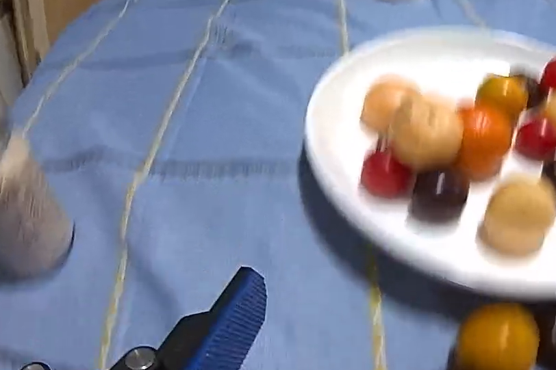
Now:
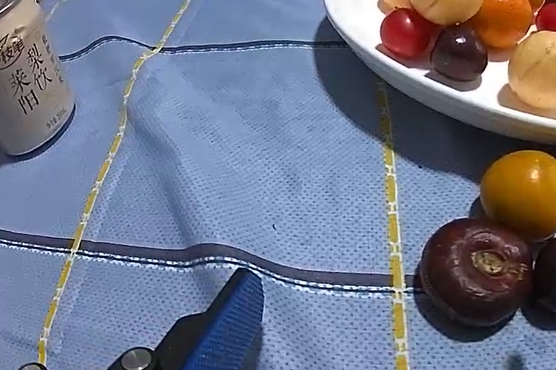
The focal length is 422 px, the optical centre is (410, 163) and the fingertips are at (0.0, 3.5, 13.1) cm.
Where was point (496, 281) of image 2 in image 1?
out of view
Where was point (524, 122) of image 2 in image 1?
[498, 280]
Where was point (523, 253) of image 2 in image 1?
out of view
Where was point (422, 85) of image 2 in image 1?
[402, 244]
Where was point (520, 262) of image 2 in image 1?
out of view
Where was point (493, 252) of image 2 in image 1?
out of view
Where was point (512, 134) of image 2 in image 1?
[487, 291]
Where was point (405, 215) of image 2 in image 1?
[390, 364]
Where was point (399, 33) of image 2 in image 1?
[380, 175]
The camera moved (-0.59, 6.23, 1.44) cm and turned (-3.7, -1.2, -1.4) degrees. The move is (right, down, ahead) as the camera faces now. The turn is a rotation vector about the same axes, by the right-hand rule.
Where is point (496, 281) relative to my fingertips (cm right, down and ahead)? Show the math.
Same point in image 1: out of view, so can't triangulate
Estimated depth: about 14.0 cm
Right of the camera: about 3.0 cm
Down from the camera: about 4.1 cm
From the fingertips = (right, down, depth) - fingertips = (3.0, 4.1, 14.0) - (0.0, 3.5, 13.1) = (3.0, 0.6, 0.9) cm
Between the fingers? maybe
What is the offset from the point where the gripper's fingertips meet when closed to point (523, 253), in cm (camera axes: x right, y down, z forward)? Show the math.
Same point in image 1: out of view, so can't triangulate
Estimated depth: about 14.8 cm
Right of the camera: about 4.1 cm
Down from the camera: about 3.3 cm
From the fingertips = (right, down, depth) - fingertips = (4.1, 3.3, 14.8) - (0.0, 3.5, 13.1) = (4.1, -0.2, 1.7) cm
Between the fingers? no
